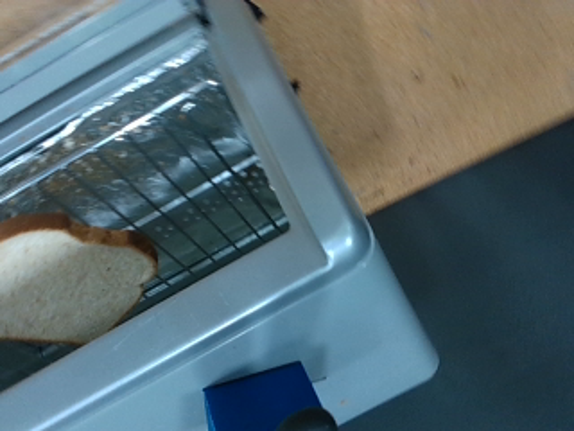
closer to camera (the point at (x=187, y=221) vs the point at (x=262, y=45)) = The point at (x=262, y=45)
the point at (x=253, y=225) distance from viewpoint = 45.1 cm
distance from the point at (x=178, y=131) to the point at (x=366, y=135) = 22.4 cm
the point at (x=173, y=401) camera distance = 26.1 cm
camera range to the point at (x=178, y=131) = 36.6 cm
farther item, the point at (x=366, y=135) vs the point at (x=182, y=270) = The point at (x=366, y=135)
